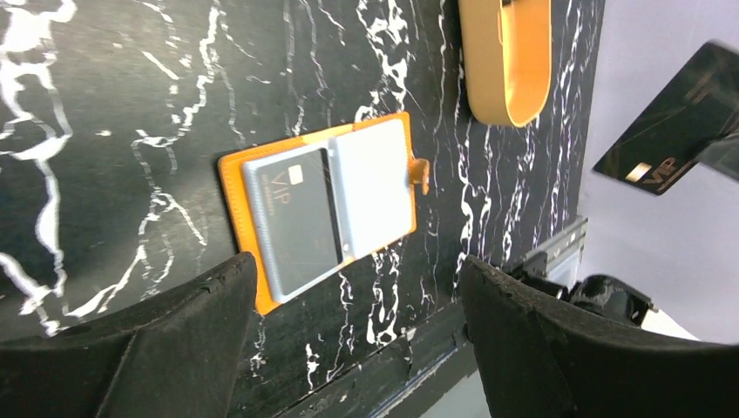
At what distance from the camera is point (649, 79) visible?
59.1cm

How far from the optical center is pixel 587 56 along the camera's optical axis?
0.58 metres

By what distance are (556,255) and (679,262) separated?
0.655 ft

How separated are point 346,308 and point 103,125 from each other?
0.21 m

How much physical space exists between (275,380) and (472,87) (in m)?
0.30

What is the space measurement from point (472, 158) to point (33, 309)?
36.4 cm

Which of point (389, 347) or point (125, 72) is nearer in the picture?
point (125, 72)

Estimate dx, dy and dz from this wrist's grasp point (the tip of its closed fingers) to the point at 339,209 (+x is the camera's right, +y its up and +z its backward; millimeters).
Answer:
(-14, 20, -114)

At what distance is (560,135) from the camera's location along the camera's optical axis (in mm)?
558

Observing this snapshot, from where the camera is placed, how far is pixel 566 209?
25.43 inches

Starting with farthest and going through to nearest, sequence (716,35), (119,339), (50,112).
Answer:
(716,35)
(50,112)
(119,339)

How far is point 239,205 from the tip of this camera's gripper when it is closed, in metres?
0.10

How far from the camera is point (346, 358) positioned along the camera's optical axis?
0.32 metres

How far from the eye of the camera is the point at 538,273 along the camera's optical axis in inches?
22.81

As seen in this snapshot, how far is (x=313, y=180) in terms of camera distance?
0.24m

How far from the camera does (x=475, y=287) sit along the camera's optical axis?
12.6cm

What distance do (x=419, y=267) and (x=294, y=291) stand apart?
0.510 feet

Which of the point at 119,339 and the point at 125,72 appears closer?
the point at 119,339

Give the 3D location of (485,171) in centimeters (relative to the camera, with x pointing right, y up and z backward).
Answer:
(13.8, 4.6, -42.1)

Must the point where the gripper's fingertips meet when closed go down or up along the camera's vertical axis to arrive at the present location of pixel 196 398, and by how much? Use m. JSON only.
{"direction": "down", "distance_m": 0.029}

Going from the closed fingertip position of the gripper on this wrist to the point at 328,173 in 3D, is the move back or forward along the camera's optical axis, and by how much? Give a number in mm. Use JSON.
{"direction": "forward", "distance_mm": 102}

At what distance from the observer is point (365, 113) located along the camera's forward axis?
280 mm

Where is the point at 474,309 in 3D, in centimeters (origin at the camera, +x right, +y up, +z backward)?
(3.8, -3.3, -12.7)

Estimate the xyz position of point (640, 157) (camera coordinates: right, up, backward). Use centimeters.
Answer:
(17.1, 3.4, -22.9)

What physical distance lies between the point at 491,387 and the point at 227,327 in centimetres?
8.2

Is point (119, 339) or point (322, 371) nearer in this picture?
point (119, 339)

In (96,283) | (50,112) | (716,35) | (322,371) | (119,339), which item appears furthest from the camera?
(716,35)
